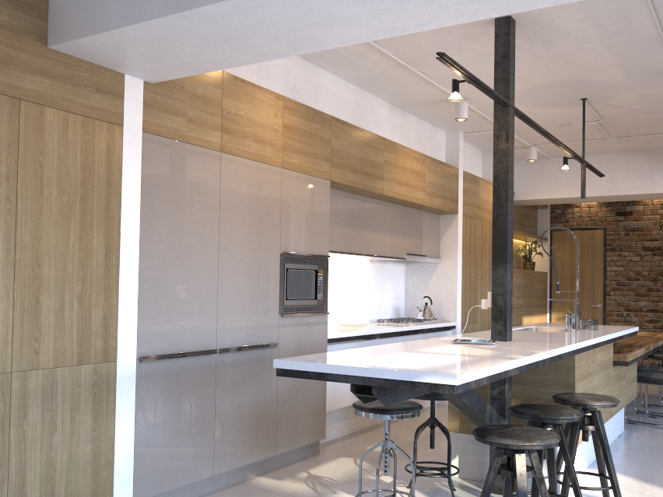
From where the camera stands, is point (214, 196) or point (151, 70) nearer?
point (151, 70)

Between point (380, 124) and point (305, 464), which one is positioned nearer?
point (305, 464)

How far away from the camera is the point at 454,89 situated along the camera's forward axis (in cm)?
371

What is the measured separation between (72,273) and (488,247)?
18.6 feet

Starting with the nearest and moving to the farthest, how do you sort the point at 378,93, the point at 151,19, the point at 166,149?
the point at 151,19
the point at 166,149
the point at 378,93

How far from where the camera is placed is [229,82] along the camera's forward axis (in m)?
4.13

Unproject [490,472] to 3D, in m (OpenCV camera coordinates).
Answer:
(0.66, 0.92, 2.81)

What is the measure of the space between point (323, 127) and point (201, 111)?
1279 millimetres

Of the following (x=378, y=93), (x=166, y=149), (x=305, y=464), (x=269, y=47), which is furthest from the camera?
(x=378, y=93)

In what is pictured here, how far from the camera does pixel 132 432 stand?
345 cm

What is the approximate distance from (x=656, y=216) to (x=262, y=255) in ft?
23.5

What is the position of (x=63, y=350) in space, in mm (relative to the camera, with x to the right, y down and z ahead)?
(-1212, 461, 3122)

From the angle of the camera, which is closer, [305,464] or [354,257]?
[305,464]

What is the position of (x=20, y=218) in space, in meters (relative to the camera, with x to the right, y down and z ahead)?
(-1.32, -0.13, 2.96)

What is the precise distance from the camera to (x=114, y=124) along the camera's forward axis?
11.1 ft

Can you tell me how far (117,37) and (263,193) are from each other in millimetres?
1612

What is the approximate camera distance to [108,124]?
3.36 meters

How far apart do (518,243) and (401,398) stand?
758 centimetres

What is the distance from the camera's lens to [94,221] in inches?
129

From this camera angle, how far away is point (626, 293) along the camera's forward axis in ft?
31.8

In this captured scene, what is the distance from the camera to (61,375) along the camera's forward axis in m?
3.11

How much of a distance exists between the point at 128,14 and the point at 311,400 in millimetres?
2922

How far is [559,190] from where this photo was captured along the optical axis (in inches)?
336
